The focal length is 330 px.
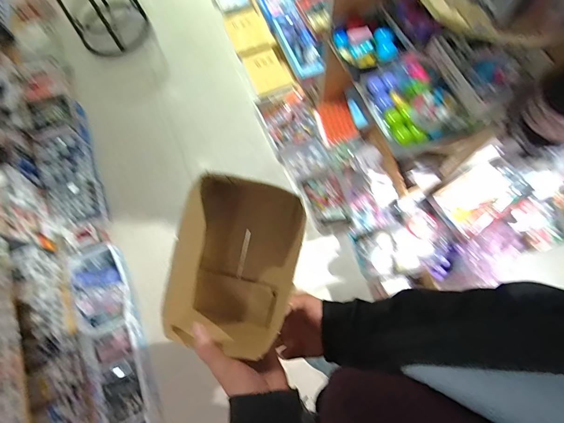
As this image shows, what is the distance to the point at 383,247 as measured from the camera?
1.214 meters

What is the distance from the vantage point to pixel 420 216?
45.84 inches

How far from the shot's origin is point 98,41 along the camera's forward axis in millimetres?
1747

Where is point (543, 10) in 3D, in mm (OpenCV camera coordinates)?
(386, -297, 481)

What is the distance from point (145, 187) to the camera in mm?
1711

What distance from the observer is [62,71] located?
1.669m

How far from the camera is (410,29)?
0.846m

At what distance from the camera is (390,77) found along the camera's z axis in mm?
848

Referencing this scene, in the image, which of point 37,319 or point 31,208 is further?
point 31,208

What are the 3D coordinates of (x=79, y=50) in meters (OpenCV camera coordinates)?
(-1.089, -0.870, 1.761)

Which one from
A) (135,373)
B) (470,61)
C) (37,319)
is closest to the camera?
(470,61)

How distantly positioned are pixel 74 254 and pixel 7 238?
0.822 ft

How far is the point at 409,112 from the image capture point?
82.7 cm

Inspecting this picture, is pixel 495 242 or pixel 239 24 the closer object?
pixel 495 242

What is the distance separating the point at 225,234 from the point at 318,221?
101.0cm

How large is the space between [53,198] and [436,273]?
5.090 feet

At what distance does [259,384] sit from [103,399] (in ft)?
3.685

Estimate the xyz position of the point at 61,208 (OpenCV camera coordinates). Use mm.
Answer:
(-909, -12, 1346)

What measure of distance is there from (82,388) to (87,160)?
3.203 feet

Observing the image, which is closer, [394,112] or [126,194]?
[394,112]

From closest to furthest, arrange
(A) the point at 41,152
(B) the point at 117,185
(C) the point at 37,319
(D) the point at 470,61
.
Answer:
(D) the point at 470,61 < (C) the point at 37,319 < (A) the point at 41,152 < (B) the point at 117,185

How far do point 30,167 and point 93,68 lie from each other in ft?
2.264

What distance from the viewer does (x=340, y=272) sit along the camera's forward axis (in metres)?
1.350
